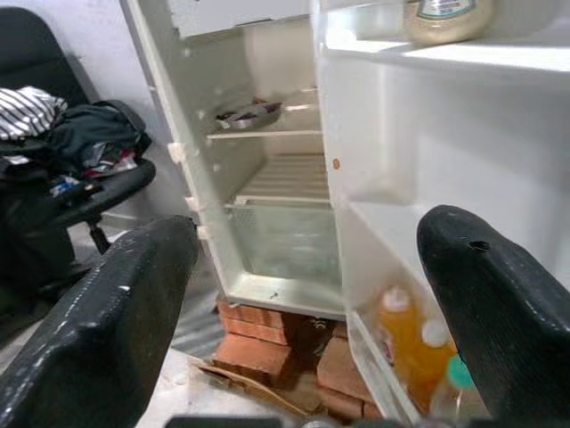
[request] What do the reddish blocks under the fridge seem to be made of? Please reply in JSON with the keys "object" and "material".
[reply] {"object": "reddish blocks under the fridge", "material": "brick"}
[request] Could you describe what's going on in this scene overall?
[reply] A white fridge stands open, with a few things on its shelves and in its door, and it is raised up on reddish blocks. To the left is a dark chair piled with clothes. The two black fingers of a gripper reach in from the sides.
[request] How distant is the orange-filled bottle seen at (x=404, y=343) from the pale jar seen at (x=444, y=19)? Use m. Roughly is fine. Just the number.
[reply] 0.42
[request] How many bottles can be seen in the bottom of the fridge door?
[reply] Three bottles
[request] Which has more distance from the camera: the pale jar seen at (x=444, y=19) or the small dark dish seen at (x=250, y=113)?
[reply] small dark dish
